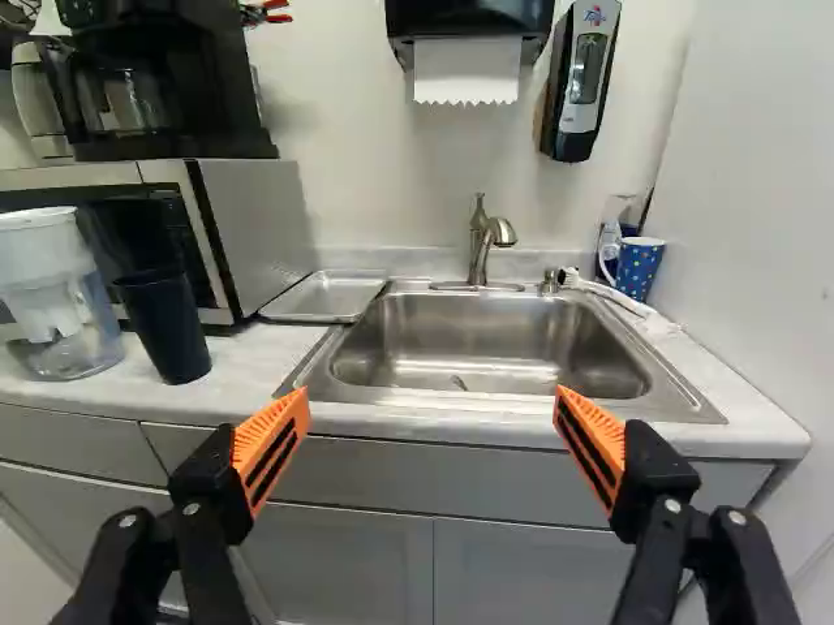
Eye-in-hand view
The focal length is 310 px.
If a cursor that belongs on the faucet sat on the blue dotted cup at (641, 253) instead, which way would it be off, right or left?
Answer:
Right.
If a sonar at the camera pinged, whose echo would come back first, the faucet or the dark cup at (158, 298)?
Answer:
The dark cup.
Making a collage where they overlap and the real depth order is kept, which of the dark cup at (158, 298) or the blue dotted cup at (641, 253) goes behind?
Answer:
The blue dotted cup.
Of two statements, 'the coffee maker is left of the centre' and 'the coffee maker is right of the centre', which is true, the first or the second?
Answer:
The first.
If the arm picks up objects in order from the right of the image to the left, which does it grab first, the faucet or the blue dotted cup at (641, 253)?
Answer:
The blue dotted cup.
